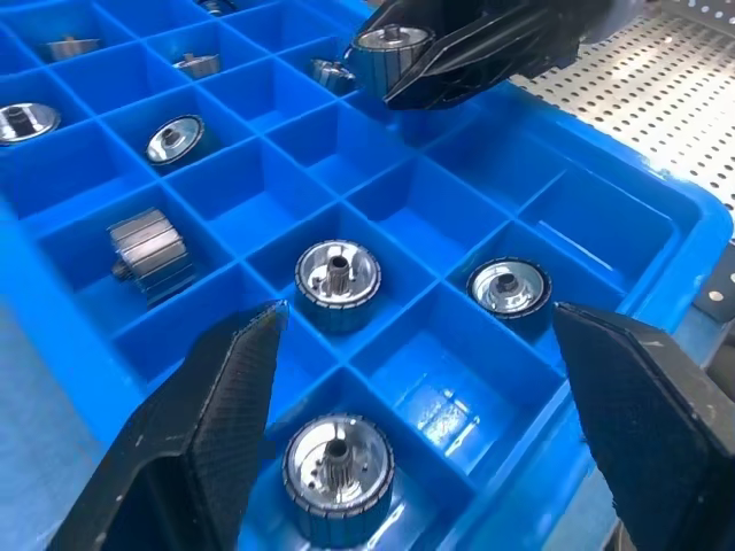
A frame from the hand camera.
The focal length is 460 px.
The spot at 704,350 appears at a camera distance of 21.5 cm.
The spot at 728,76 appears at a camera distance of 45.6 cm.
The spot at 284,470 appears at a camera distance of 14.0 cm.
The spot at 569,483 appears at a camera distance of 11.8 cm.
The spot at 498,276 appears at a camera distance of 19.5 cm.
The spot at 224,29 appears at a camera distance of 27.4 cm.
